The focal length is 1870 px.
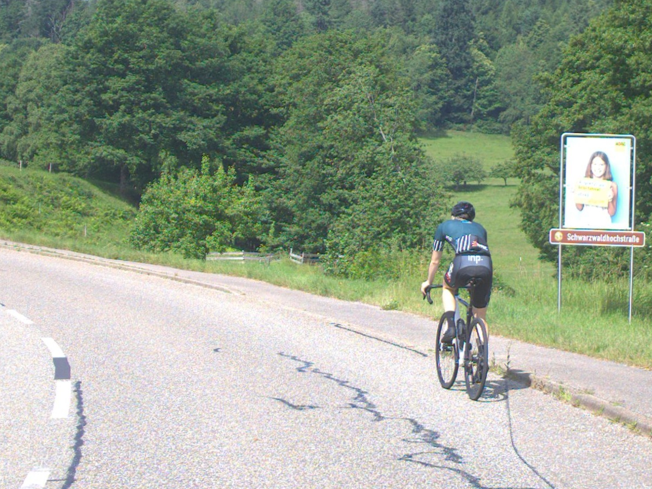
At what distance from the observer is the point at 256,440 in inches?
515

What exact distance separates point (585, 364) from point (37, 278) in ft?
65.9

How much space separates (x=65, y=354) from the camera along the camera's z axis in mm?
20805

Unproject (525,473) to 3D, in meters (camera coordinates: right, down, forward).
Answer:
(1.22, 1.39, 11.44)

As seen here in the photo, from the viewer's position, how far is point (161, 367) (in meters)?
19.2

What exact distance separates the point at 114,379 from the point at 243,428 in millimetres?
4179

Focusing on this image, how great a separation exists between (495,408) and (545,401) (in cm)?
72

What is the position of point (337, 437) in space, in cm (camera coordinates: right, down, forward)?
(8, 136, 1324)

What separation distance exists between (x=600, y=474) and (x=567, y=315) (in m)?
13.0

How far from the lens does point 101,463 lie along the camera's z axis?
11.9 metres

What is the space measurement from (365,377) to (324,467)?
6.31 meters

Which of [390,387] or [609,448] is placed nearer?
[609,448]

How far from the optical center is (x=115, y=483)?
35.9ft

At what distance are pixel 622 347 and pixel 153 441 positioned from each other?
844cm

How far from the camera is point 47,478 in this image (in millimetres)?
11216

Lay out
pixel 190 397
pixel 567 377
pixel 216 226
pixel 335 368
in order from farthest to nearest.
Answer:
pixel 216 226 > pixel 335 368 > pixel 567 377 > pixel 190 397

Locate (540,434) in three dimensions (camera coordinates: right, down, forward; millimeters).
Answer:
(1550, 1364, 13506)

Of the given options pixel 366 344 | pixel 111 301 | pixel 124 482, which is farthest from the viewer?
pixel 111 301

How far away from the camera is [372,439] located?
43.1ft

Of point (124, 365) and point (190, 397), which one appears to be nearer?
point (190, 397)

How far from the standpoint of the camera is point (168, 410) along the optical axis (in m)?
15.0

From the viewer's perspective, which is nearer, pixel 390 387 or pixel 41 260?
pixel 390 387

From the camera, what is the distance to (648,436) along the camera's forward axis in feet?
43.1
